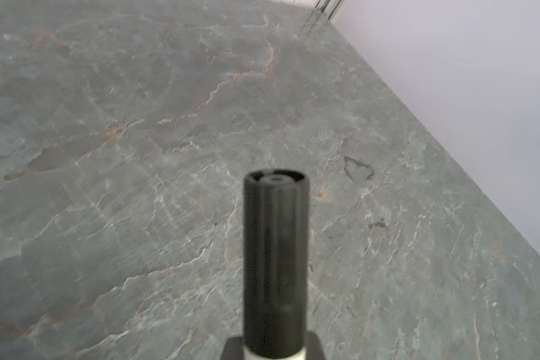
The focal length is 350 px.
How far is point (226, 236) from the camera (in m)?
0.239
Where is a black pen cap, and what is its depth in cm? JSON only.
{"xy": [275, 190], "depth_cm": 6.5}
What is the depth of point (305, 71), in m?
0.456
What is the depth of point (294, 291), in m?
0.070
